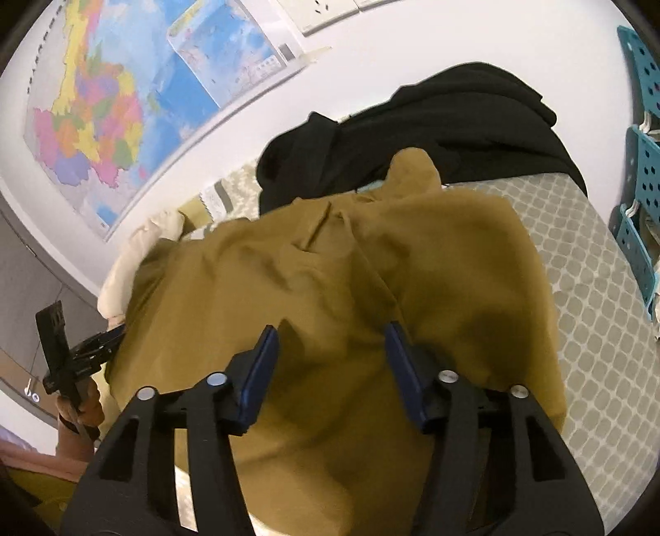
- the black garment at (433, 124) distance to camera: 195 millimeters
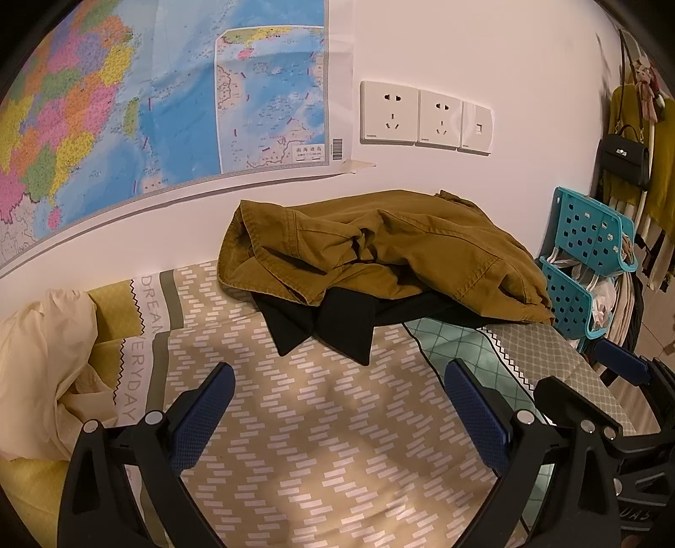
- the patterned bedsheet at (317, 443) distance to camera: 188 millimeters
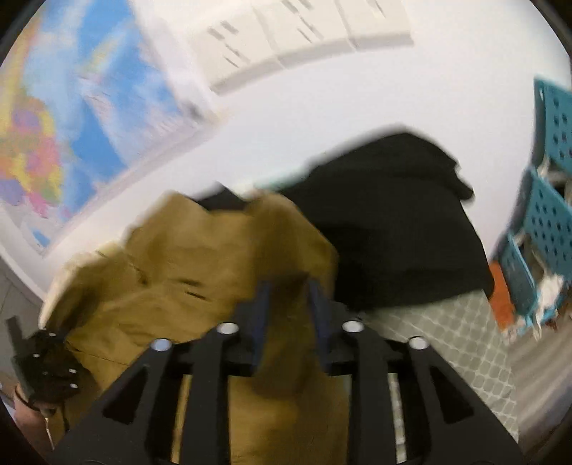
- the surface at (257, 313) distance to camera: 93 millimeters
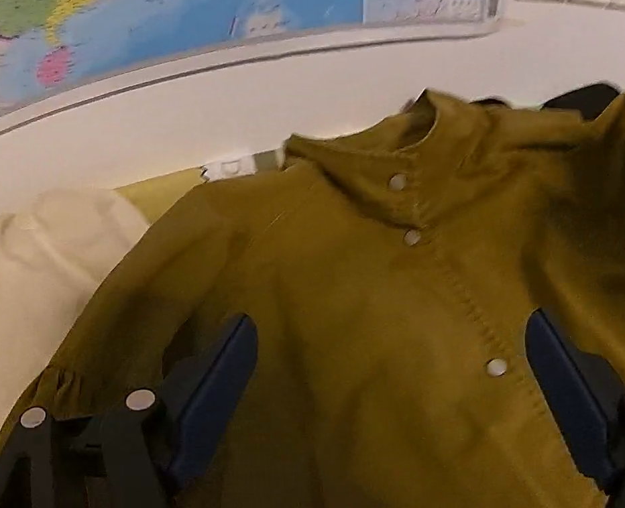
- the olive-green snap-front cotton jacket at (389, 317) distance to camera: 265 millimeters
